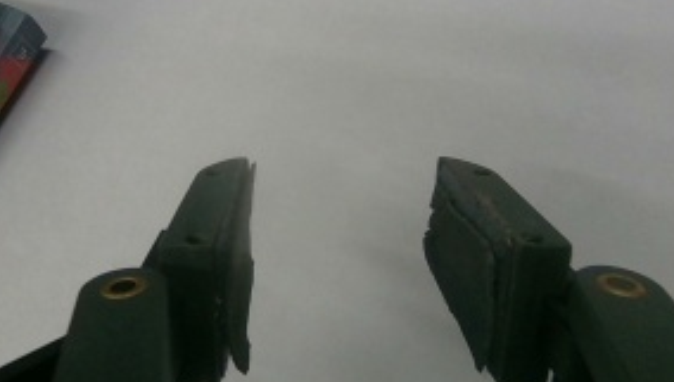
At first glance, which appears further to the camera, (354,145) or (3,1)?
(3,1)

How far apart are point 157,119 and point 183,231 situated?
11.8 cm

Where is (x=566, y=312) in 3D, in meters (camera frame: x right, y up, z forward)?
(0.030, -0.016, 0.072)

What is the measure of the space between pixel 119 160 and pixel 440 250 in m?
0.13

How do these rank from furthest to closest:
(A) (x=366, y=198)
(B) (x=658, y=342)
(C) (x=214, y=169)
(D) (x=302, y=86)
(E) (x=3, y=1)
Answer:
(E) (x=3, y=1) → (D) (x=302, y=86) → (A) (x=366, y=198) → (C) (x=214, y=169) → (B) (x=658, y=342)

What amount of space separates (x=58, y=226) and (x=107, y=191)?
2.1cm

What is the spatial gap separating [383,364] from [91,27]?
0.18 m

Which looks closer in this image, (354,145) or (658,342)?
(658,342)

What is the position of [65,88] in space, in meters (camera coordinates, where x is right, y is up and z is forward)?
(-0.110, 0.041, 0.199)

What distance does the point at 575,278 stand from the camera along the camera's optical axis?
72 mm

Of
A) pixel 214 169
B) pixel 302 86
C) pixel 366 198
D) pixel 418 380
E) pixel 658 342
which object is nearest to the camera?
pixel 658 342

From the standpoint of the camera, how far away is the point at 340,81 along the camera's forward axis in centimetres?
16.8

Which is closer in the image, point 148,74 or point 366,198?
point 366,198

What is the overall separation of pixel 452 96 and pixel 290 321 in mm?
80

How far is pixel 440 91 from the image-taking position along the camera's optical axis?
0.518ft

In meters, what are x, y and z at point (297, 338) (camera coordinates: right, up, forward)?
(-0.010, -0.038, 0.137)

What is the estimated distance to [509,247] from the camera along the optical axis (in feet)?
0.24

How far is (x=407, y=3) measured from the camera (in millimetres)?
175

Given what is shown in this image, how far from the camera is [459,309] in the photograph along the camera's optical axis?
0.09 meters

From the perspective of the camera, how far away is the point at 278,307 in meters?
0.14

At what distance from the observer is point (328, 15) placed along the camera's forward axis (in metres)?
0.18

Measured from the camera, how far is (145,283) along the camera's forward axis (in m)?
0.07
